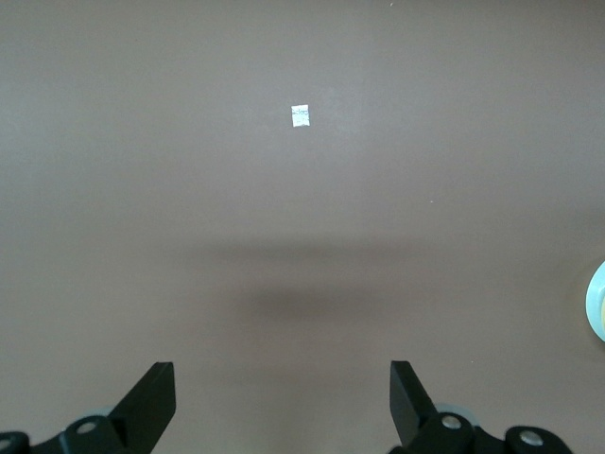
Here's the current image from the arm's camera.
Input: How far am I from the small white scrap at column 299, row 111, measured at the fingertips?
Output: The gap is 432 millimetres.
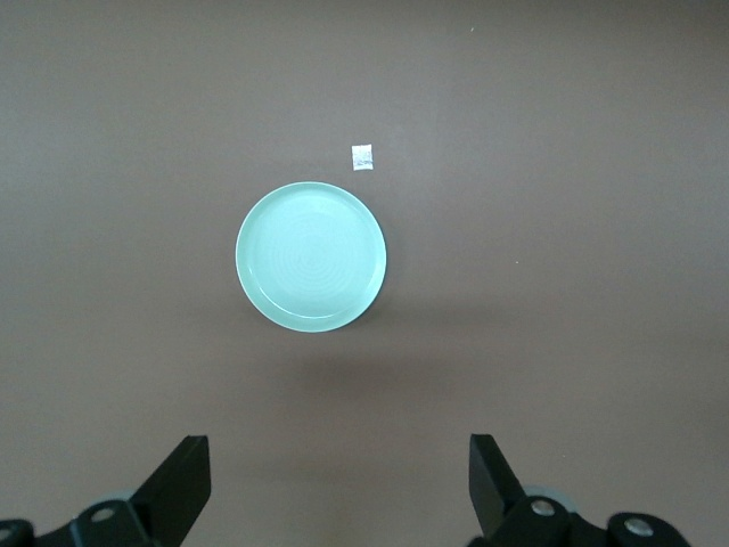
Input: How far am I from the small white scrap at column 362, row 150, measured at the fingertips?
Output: The gap is 429 millimetres.
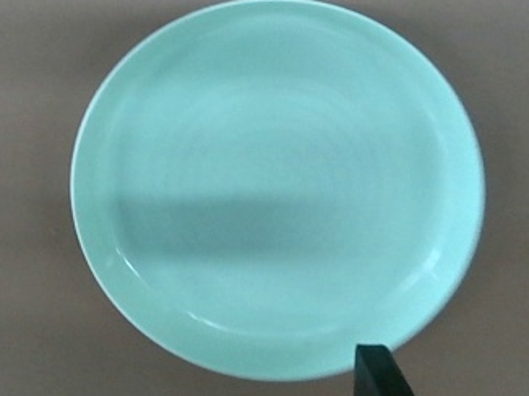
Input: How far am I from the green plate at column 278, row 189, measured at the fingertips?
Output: The gap is 144 millimetres.
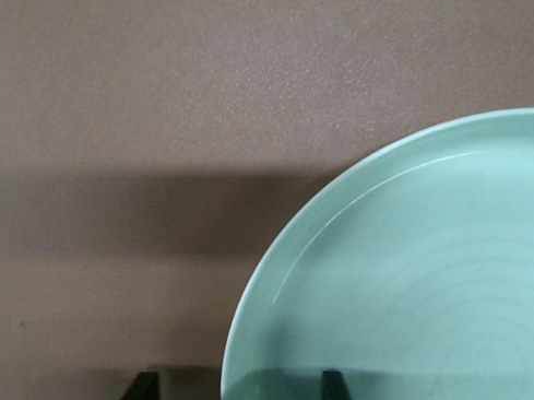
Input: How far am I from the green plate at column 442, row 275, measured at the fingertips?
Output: The gap is 87 millimetres.
